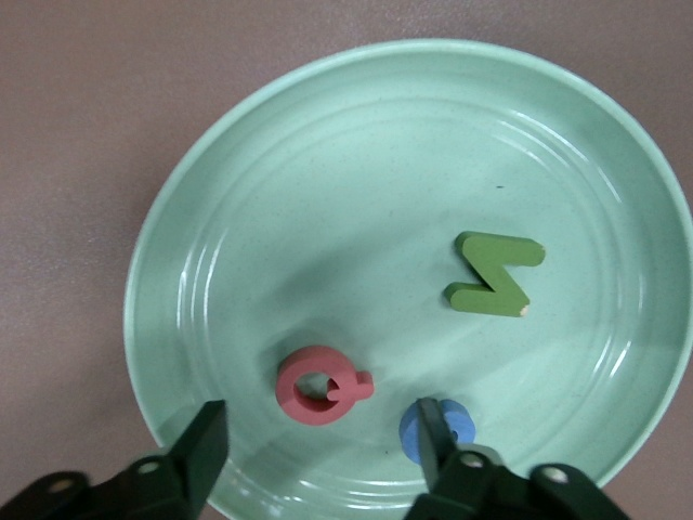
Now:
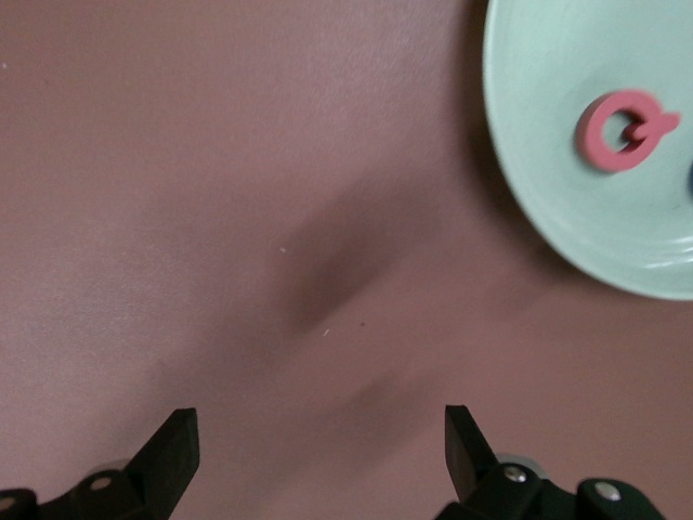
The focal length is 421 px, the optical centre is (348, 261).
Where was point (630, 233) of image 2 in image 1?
[328, 478]
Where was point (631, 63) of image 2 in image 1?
[339, 321]
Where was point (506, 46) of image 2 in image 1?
[185, 296]
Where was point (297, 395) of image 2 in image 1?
out of view
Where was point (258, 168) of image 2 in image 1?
out of view
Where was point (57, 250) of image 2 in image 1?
out of view
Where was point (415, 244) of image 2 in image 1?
[108, 449]
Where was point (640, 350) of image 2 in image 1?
out of view
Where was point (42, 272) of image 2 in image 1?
out of view
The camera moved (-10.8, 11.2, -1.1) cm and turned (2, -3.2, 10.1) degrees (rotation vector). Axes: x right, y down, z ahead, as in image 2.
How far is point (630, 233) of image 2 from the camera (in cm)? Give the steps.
In image 1: (328, 478)
Lens distortion: small
With the camera's turn undone = (328, 478) rotated by (-2, 3.2, -10.1) degrees = (392, 495)
Parallax in y = 495 - 233 = 262 px
Pixels from centre = 495 - 261 = 234 px
Depth = (focal length * move down - pixels from centre * move ahead) / parallax = (421 * 11.2 - 234 * (-1.1)) / 262 = (4715.2 - (-257.4)) / 262 = 4972.6 / 262 = 19.0 cm
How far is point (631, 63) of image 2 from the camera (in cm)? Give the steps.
In image 1: (339, 321)
Lens distortion: small
With the camera's turn undone = (339, 321) rotated by (-2, 3.2, -10.1) degrees = (374, 335)
Parallax in y = 335 - 63 = 272 px
Pixels from centre = 335 - 261 = 74 px
Depth = (focal length * move down - pixels from centre * move ahead) / parallax = (421 * 11.2 - 74 * (-1.1)) / 272 = (4715.2 - (-81.4)) / 272 = 4796.6 / 272 = 17.6 cm
